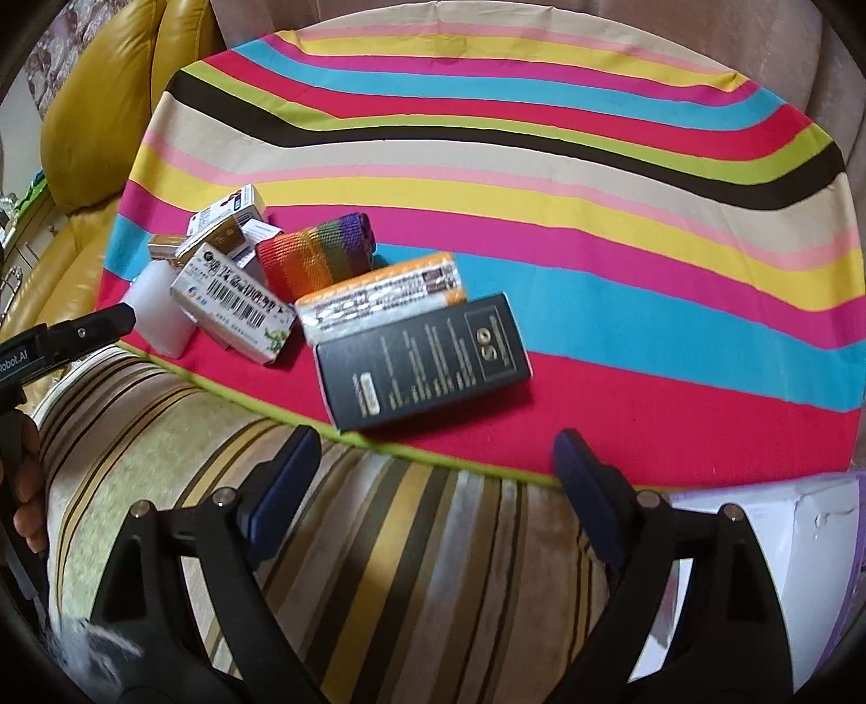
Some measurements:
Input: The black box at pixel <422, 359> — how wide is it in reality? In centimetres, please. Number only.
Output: 3.6
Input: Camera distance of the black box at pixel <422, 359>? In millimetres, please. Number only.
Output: 129
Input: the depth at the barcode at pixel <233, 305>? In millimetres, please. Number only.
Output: 152
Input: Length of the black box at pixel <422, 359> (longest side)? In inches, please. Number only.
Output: 3.2
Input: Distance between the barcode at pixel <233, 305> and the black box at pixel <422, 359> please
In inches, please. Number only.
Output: 4.2
